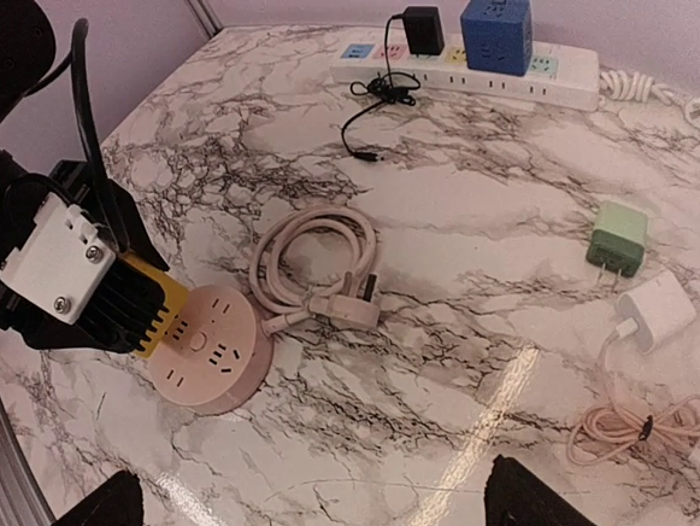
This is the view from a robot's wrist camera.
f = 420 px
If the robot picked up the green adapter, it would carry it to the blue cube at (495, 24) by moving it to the left in the frame.
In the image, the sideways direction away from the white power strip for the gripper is left.
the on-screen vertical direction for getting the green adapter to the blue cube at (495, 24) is up
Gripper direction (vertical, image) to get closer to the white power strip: up.
